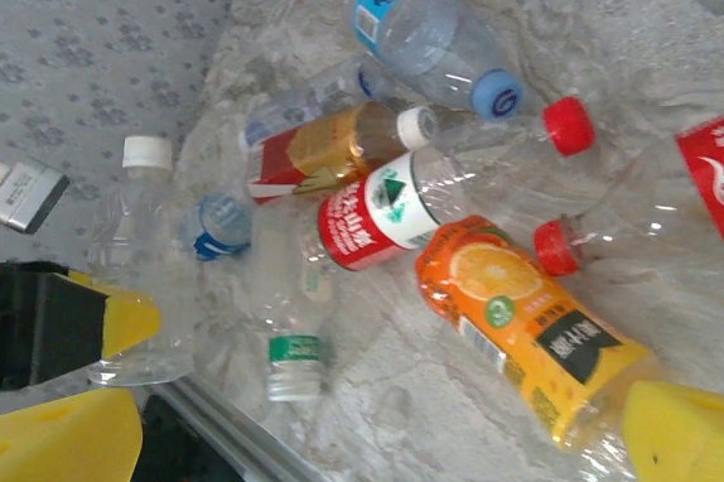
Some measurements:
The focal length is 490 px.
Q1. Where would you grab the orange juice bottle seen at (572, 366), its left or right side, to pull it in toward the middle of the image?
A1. left

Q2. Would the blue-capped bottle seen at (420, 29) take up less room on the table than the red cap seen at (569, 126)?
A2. no

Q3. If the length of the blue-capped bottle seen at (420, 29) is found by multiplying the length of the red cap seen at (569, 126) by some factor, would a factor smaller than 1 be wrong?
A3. yes

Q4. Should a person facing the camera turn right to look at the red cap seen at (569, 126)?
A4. no

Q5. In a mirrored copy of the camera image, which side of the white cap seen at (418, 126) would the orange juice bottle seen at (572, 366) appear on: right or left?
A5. left

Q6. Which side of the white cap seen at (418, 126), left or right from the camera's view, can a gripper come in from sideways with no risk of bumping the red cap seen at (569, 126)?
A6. left

